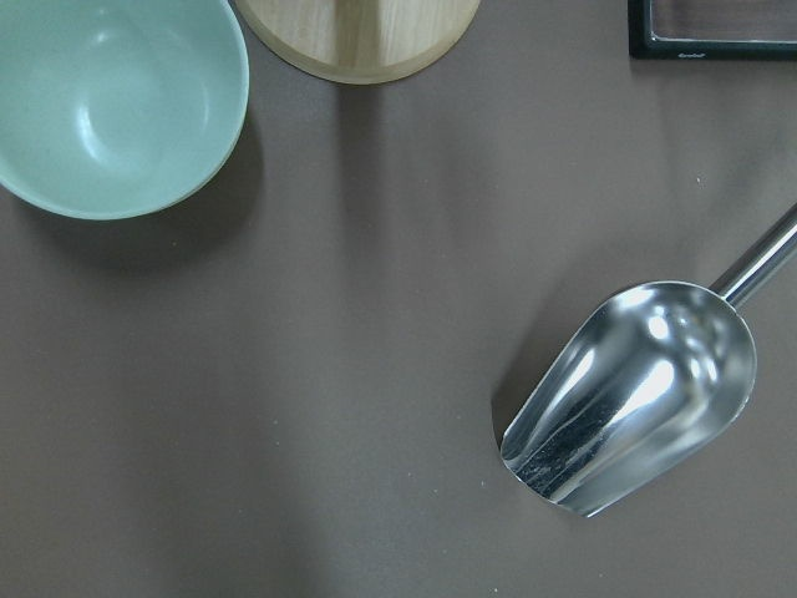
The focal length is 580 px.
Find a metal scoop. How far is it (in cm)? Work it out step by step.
Location: (636, 398)
Endpoints: (623, 291), (714, 438)
Size in the image = √((714 - 623)² + (438 - 291)²) = 173 px
Actual size ≈ 9.9 cm
Distance from the camera = focal length · actual size / size in the image = 580 · 9.9 / 173 = 33.2 cm
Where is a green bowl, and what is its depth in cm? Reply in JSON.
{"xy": [112, 99], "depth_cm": 31.3}
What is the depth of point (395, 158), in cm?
33.4
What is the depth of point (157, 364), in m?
0.323
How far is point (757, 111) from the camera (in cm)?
35.5
